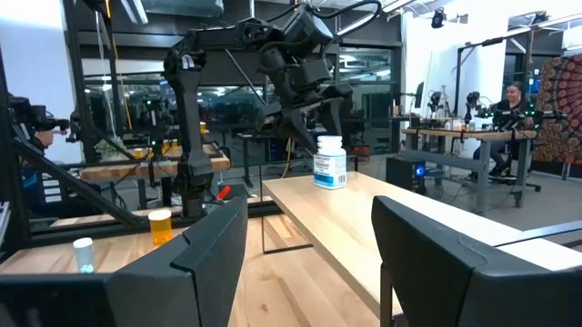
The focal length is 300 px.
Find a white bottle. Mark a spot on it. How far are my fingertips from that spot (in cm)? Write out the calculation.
Where the fingertips would meet: pixel (317, 214), depth ≈ 10.9 cm
White bottle: pixel (330, 157), depth ≈ 46.5 cm
Ahead = object depth - fingertip depth = 46.5 - 10.9 = 35.6 cm
Right of the fingertips ≈ 5.4 cm
Down from the fingertips ≈ -2.8 cm
Total distance = sqrt(ahead^2 + right^2 + down^2) = sqrt(35.6^2 + 5.4^2 + (-2.8)^2) = 36.1 cm
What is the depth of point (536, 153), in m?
3.787
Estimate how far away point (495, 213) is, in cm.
278.8
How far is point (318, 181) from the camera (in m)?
0.495
